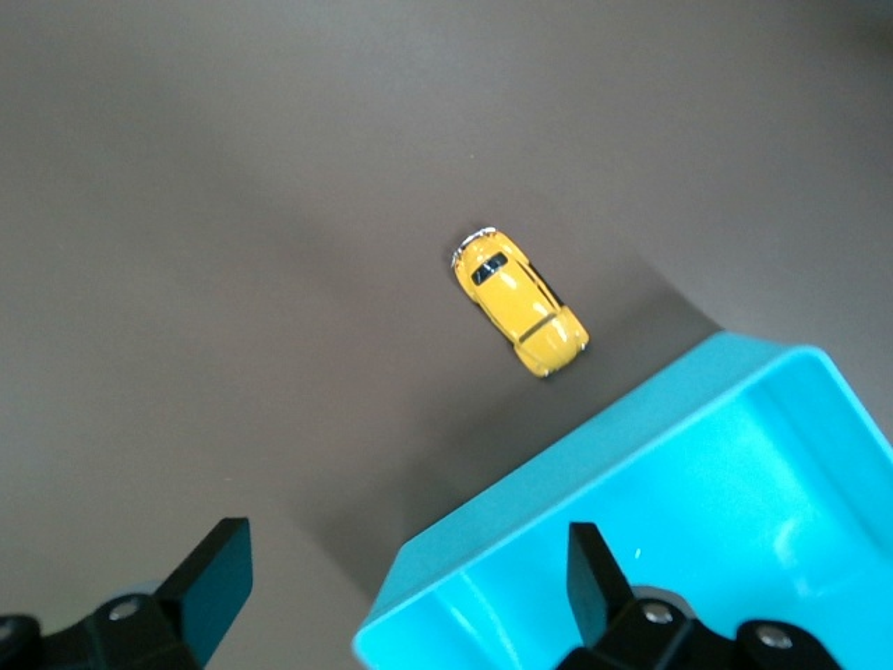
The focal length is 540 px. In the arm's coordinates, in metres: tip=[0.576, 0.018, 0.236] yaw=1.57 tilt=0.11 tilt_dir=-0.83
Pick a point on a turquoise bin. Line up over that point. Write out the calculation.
Turquoise bin: pixel (733, 482)
Spot straight below the gripper: (456, 358)
Offset right in the picture ≈ 0.202 m
Offset up in the picture ≈ -0.093 m
Picture right, in the arm's axes = (cos(yaw), sin(yaw)) = (cos(1.57), sin(1.57)) = (0.001, 1.000)
Picture up, in the arm's axes = (-sin(yaw), cos(yaw)) = (-1.000, 0.001)
Move = offset right × picture right + offset up × picture up = 0.202 × (0.001, 1.000) + (-0.093) × (-1.000, 0.001) = (0.093, 0.202) m
New position = tip + move = (0.576, 0.018) + (0.093, 0.202) = (0.669, 0.220) m
Length of the move = √(0.093² + 0.202²) = 0.222 m
Lined up to begin with (within 0.02 m)? 0.222 ≥ 0.02, so no
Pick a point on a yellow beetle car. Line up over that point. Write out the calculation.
Yellow beetle car: pixel (494, 271)
Spot straight below the gripper: (456, 358)
Offset right in the picture ≈ 0.027 m
Offset up in the picture ≈ 0.065 m
Picture right, in the arm's axes = (cos(yaw), sin(yaw)) = (cos(1.57), sin(1.57)) = (0.001, 1.000)
Picture up, in the arm's axes = (-sin(yaw), cos(yaw)) = (-1.000, 0.001)
Move = offset right × picture right + offset up × picture up = 0.027 × (0.001, 1.000) + 0.065 × (-1.000, 0.001) = (-0.065, 0.027) m
New position = tip + move = (0.576, 0.018) + (-0.065, 0.027) = (0.511, 0.045) m
Length of the move = √((-0.065)² + 0.027²) = 0.070 m
Lined up to begin with (within 0.02 m)? 0.070 ≥ 0.02, so no
